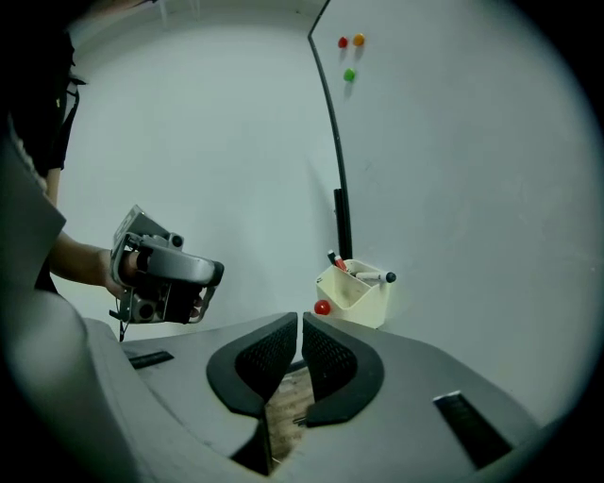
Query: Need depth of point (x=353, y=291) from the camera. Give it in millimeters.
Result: around 242 millimeters
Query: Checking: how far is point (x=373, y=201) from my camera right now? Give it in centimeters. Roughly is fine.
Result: around 23 centimeters
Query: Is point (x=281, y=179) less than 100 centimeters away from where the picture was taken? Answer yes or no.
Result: yes
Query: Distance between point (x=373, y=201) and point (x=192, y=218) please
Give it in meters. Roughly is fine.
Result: around 0.70 meters
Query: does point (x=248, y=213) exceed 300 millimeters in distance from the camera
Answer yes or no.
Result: yes
